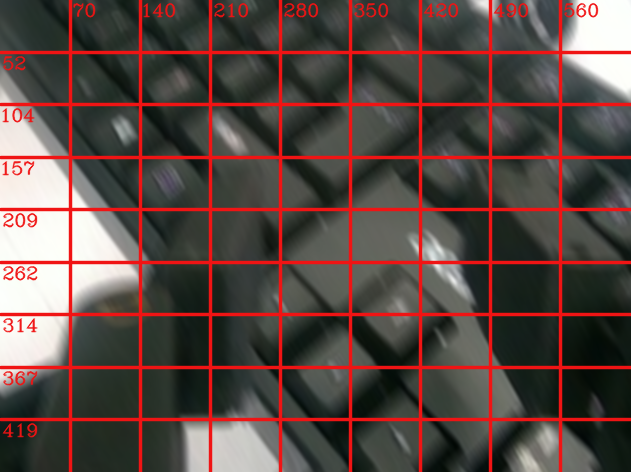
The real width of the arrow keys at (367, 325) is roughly 17 millimeters.
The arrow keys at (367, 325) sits 131 millimeters from the camera.
